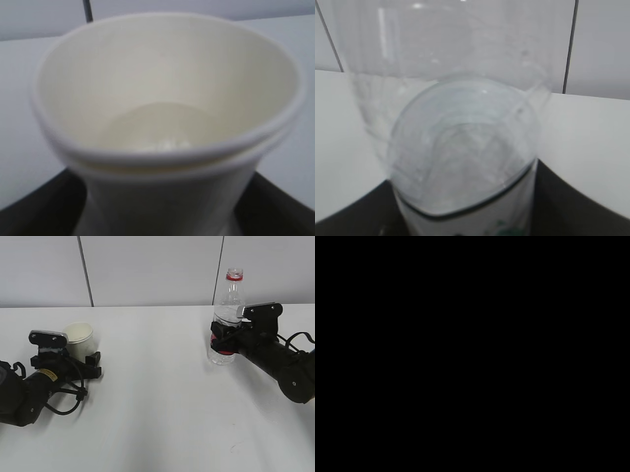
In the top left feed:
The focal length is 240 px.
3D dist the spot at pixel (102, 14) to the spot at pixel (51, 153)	0.199 metres
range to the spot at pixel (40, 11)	0.272 metres
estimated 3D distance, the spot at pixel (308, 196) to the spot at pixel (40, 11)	0.298 metres
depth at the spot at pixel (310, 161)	0.139 metres
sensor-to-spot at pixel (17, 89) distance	0.191 metres
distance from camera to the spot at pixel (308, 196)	0.121 metres
